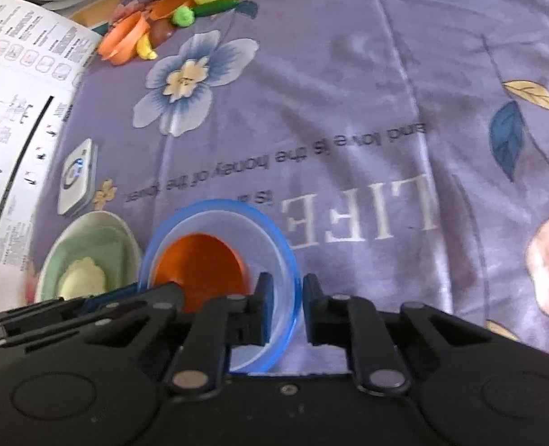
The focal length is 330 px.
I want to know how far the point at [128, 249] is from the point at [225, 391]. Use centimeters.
23.7 cm
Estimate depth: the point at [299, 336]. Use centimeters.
20.4 cm
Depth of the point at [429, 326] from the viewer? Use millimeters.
75 mm
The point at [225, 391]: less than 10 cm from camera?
Yes
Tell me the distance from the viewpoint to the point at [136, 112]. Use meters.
0.375 m
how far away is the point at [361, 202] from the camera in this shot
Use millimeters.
219 mm
